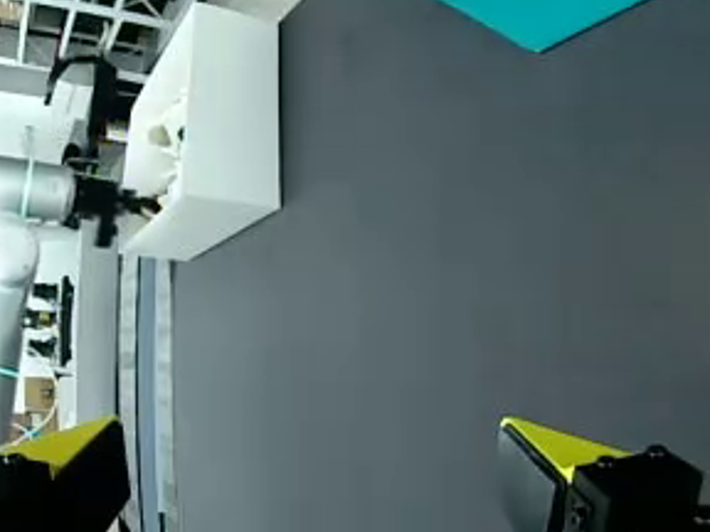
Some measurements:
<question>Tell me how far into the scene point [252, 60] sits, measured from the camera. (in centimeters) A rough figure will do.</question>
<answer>approx. 69 centimeters</answer>
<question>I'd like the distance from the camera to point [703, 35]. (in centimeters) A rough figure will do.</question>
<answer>approx. 25 centimeters</answer>
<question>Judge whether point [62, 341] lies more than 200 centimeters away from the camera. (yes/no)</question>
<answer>yes</answer>
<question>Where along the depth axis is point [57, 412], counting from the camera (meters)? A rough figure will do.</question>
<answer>approx. 3.86 meters</answer>
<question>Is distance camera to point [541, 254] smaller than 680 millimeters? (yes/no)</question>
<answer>yes</answer>
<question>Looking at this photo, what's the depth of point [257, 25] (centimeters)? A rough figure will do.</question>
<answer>approx. 71 centimeters</answer>
